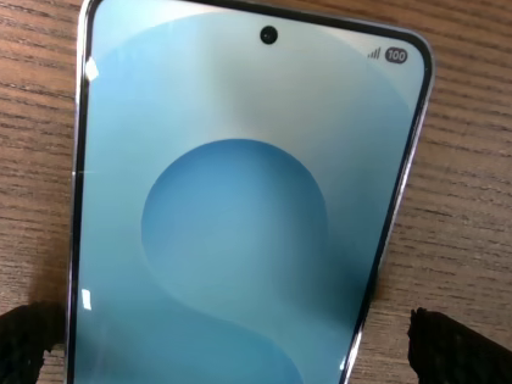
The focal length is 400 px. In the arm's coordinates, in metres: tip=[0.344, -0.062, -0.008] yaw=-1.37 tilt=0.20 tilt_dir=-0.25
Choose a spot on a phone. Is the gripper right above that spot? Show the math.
Phone: at (250, 101)
Going straight down, the gripper lands at: (228, 320)
Error right in the picture ~ 0.004 m
Error up in the picture ~ 0.053 m
Picture right, in the arm's axes = (cos(yaw), sin(yaw)) = (cos(-1.37), sin(-1.37)) = (0.199, -0.980)
Picture up, in the arm's axes = (-sin(yaw), cos(yaw)) = (0.980, 0.199)
Move = error right * picture right + error up * picture up = 0.004 * (0.199, -0.980) + 0.053 * (0.980, 0.199) = (0.053, 0.007) m
Goal = tip + move = (0.344, -0.062) + (0.053, 0.007) = (0.397, -0.055) m
Length of the move = sqrt(0.053**2 + 0.007**2) = 0.053 m
Lined up (within 0.02 m)? 0.053 >= 0.02, so no
